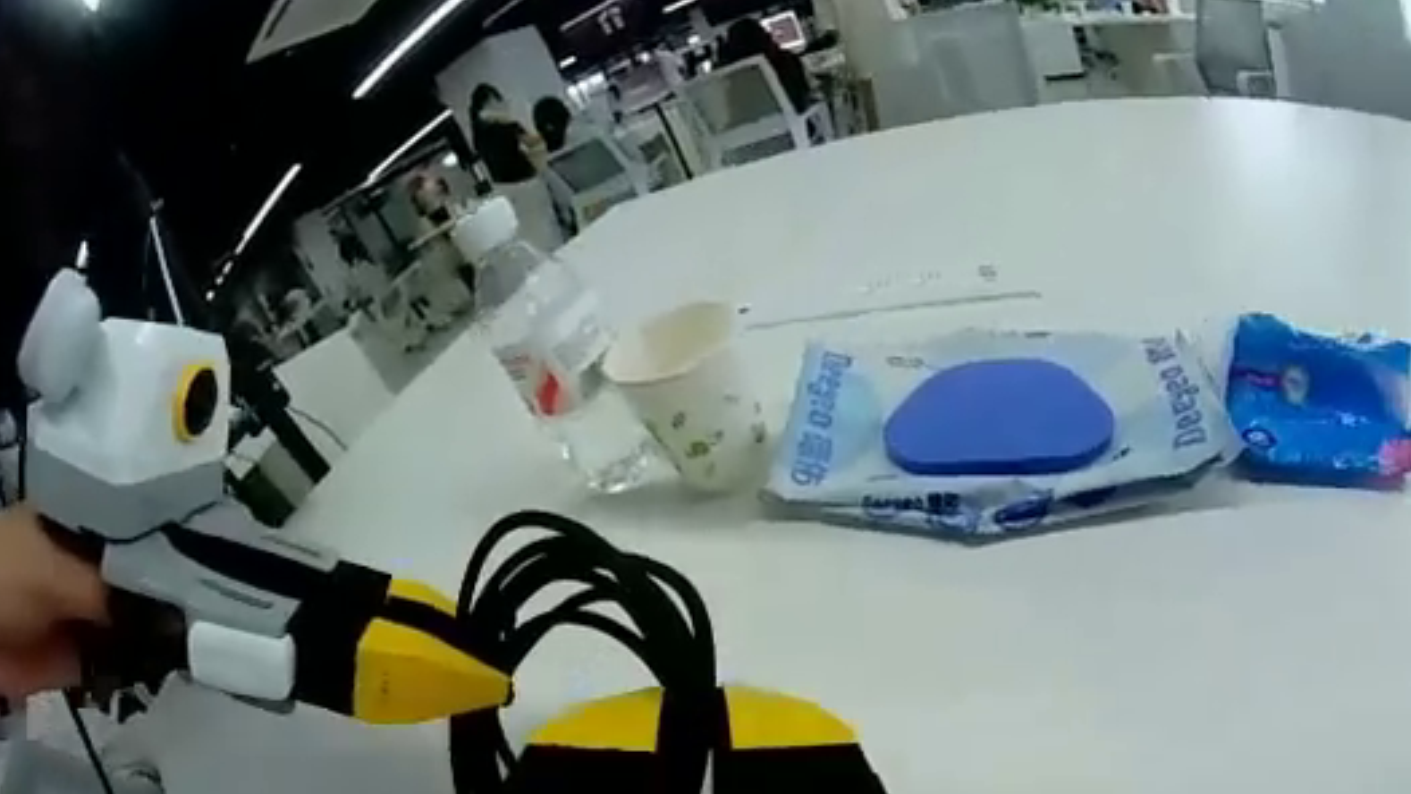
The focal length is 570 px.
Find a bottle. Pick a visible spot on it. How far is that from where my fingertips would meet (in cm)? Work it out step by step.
Where the fingertips would meet: at (727, 663), depth ≈ 12.8 cm
Bottle: at (537, 315), depth ≈ 26.9 cm
Ahead = object depth − fingertip depth = 26.9 − 12.8 = 14.1 cm
Right of the fingertips ≈ -8.1 cm
Down from the fingertips ≈ -11.2 cm
Straight-line distance = √(ahead² + right² + down²) = √(14.1² + (-8.1)² + (-11.2)²) = 19.7 cm
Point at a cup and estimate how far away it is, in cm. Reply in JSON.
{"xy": [706, 422], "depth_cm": 26.1}
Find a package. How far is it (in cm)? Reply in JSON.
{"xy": [838, 476], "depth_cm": 25.7}
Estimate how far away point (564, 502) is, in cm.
34.8
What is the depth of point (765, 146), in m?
2.315
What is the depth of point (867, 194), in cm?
56.4
